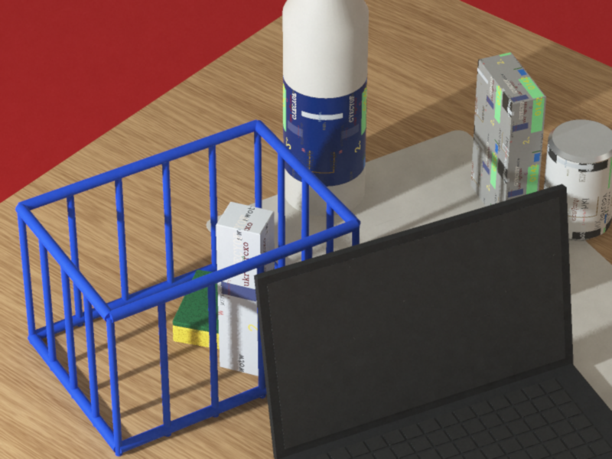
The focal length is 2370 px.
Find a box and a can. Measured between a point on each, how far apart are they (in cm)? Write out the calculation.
Box: at (506, 131), depth ≈ 243.7 cm
Can: at (582, 174), depth ≈ 244.0 cm
Offset across the image ≈ 9.0 cm
Depth offset = 244.0 − 243.7 = 0.3 cm
Straight-line distance = √(offset across the image² + depth offset²) = √(9.0² + 0.3²) = 9.0 cm
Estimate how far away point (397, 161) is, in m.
2.608
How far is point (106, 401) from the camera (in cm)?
230.6
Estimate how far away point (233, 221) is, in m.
2.234
